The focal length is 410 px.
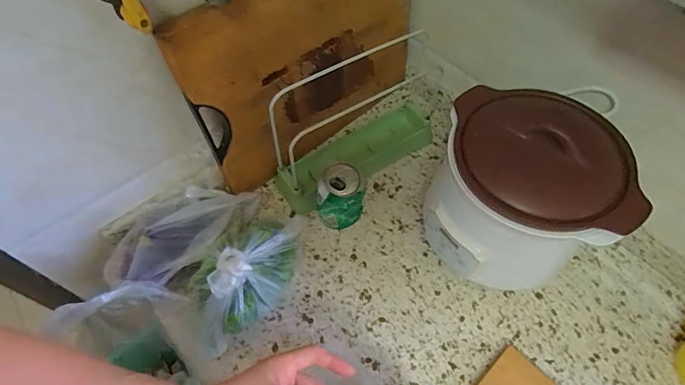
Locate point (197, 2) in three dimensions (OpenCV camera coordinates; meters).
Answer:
(-0.165, -0.216, 0.465)

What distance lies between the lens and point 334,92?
636mm

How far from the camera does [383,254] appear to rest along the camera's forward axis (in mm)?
614

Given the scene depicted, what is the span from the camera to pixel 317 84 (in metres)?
0.603

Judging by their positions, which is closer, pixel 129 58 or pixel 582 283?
pixel 129 58

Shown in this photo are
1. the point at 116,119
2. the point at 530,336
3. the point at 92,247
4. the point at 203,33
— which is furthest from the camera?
the point at 92,247

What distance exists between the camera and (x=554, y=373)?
0.525m

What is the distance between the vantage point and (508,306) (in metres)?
0.570

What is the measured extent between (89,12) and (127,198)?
0.278 meters

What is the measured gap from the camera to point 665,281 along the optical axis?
1.922 ft

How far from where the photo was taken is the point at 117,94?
0.472 m

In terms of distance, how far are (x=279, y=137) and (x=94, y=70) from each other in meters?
0.267

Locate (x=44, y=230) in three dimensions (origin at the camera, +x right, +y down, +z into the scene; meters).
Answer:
(-0.389, 0.050, 0.533)

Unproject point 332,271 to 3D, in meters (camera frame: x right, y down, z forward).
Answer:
(-0.015, 0.116, 0.600)

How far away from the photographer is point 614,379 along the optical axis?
1.706ft

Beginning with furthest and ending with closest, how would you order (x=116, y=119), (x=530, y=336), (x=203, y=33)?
(x=530, y=336), (x=116, y=119), (x=203, y=33)

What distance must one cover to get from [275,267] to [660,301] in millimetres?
537

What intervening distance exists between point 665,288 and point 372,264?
41.8cm

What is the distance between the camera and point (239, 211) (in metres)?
0.610

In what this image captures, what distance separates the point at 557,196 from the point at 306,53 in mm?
376

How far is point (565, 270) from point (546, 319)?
84 millimetres

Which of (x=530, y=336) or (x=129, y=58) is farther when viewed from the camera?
(x=530, y=336)
